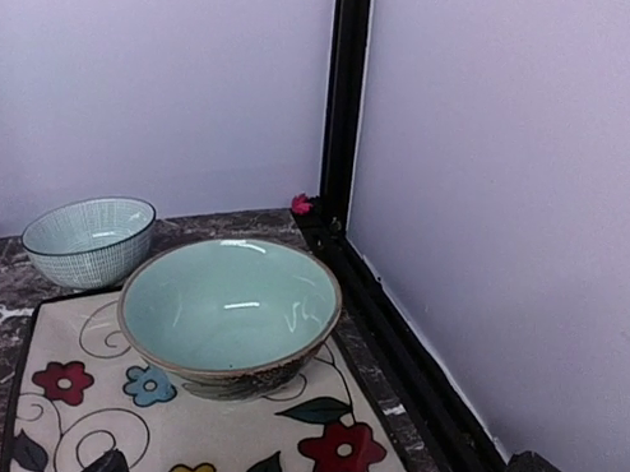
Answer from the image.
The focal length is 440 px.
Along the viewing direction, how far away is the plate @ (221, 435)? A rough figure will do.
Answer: Approximately 22 centimetres.
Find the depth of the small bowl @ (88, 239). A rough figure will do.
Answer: Approximately 35 centimetres.
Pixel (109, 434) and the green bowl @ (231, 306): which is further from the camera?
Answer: The green bowl @ (231, 306).
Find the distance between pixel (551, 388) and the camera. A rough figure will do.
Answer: Approximately 23 centimetres.
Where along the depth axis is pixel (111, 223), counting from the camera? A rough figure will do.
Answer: Approximately 36 centimetres.
